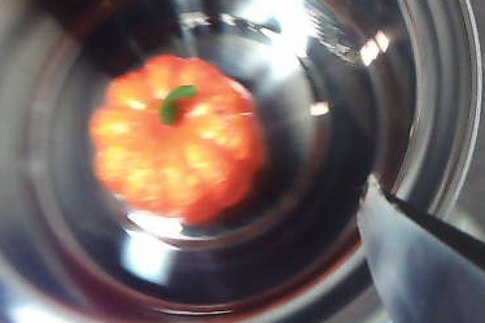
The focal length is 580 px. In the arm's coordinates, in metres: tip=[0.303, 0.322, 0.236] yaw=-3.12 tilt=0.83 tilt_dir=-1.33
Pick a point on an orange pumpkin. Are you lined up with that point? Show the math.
Orange pumpkin: pixel (177, 138)
Where the gripper would land, going straight down: (237, 285)
Error right in the image ≈ -0.021 m
Error up in the image ≈ 0.062 m
Image right, in the arm's axes = (cos(yaw), sin(yaw)) = (cos(-3.12), sin(-3.12)) = (-1.000, -0.022)
Image up, in the arm's axes = (-sin(yaw), cos(yaw)) = (0.022, -1.000)
Move = error right × image right + error up × image up = -0.021 × (-1.000, -0.022) + 0.062 × (0.022, -1.000) = (0.022, -0.062) m
Goal = tip + move = (0.303, 0.322) + (0.022, -0.062) = (0.325, 0.260) m
Length of the move = √(0.022² + (-0.062)²) = 0.066 m
Lined up (within 0.02 m)? 0.066 ≥ 0.02, so no
